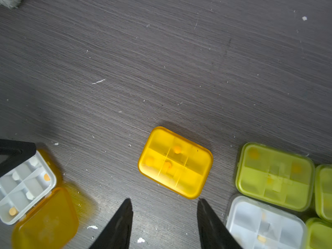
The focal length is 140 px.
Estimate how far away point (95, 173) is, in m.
0.220
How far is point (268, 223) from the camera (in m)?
0.180
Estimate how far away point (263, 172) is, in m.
0.186
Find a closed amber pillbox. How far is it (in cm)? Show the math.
Position in the image: (175, 161)
Edges: (144, 147), (206, 178)
Size in pixels = sqrt((206 - 144)^2 + (178 - 147)^2) = 69 px
True size: about 9.7 cm
Depth = focal length * true size / size in pixels = 140 * 9.7 / 69 = 19.7 cm
